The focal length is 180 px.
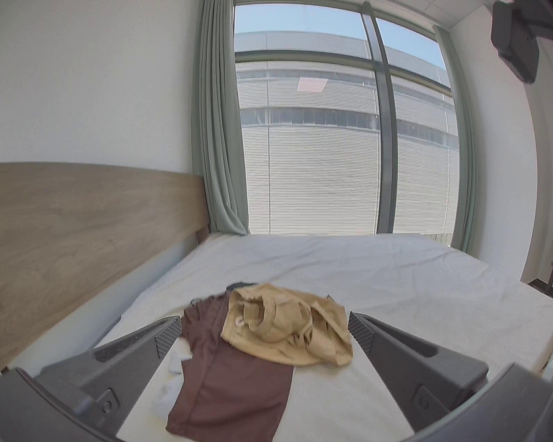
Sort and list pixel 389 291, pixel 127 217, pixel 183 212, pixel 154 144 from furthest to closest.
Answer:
pixel 183 212, pixel 154 144, pixel 389 291, pixel 127 217

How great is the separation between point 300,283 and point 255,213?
931mm

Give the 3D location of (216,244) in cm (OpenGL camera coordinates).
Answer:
(-39.5, -15.5, -114.9)

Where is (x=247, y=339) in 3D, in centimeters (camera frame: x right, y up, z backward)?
(-6.2, -26.7, -35.5)

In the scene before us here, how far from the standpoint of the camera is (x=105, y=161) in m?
0.442

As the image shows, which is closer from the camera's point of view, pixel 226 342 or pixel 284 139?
pixel 226 342

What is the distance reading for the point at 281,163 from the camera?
149.9 centimetres

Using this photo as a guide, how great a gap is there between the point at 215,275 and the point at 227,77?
1.440m

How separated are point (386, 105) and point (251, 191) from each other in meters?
1.486

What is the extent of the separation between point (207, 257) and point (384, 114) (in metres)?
1.904

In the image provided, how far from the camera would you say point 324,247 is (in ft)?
3.828

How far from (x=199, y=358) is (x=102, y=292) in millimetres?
391

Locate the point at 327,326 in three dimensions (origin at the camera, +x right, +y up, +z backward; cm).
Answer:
(13.9, -27.4, -42.2)

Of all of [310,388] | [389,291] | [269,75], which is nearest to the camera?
[310,388]

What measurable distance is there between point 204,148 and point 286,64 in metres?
1.109

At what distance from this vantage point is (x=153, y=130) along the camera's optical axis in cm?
75.1

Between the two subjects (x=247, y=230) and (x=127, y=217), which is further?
(x=247, y=230)

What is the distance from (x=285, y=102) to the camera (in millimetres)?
1417

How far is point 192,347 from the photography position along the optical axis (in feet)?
1.107

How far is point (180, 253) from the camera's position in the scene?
3.153ft

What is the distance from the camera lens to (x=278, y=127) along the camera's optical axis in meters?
1.449

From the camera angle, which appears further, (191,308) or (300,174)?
(300,174)

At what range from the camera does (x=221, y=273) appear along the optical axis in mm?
760
